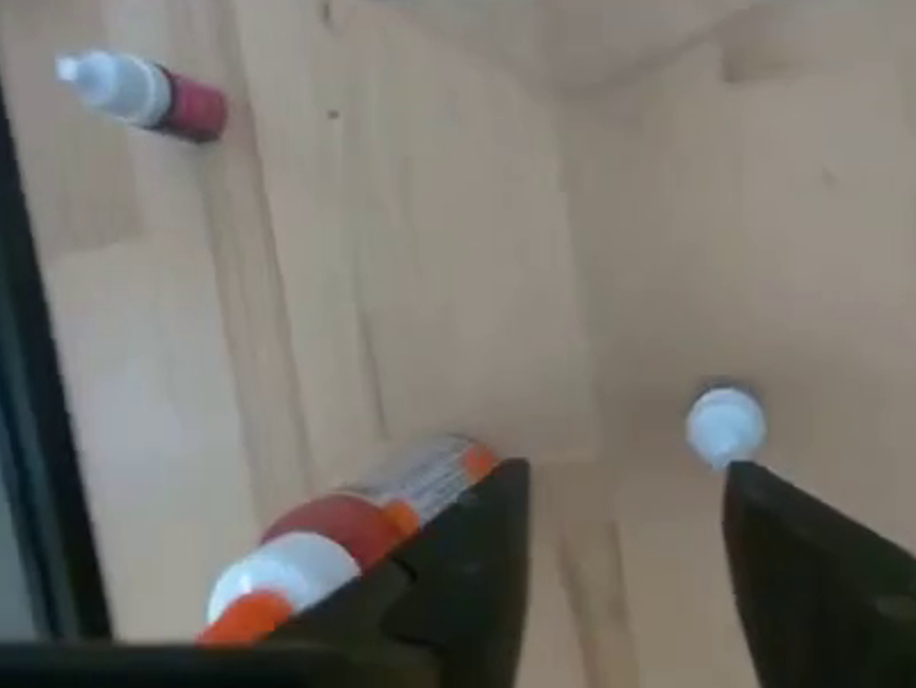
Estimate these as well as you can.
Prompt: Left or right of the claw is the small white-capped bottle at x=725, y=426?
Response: Right

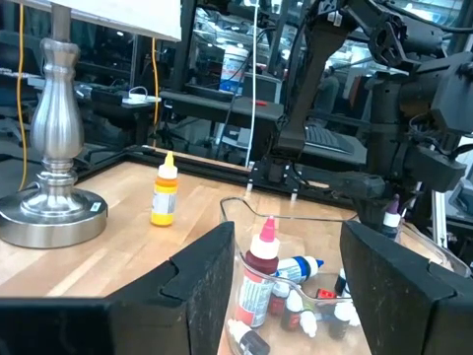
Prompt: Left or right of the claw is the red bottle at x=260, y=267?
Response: Left

